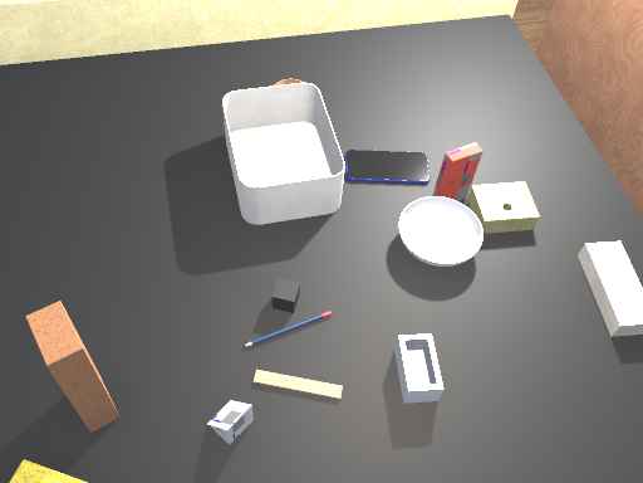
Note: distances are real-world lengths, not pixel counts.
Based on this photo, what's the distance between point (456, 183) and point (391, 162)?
14.3 cm

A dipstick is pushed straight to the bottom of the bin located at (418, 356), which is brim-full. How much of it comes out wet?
3.5 cm

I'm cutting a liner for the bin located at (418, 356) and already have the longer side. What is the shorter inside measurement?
3.4 cm

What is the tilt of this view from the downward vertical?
36 deg

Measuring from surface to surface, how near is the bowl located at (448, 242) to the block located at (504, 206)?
1.0 cm

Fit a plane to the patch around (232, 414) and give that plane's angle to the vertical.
40 deg

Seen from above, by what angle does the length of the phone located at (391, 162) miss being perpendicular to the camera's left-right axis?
86 deg

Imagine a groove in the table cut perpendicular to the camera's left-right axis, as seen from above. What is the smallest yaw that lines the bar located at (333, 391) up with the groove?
84 deg

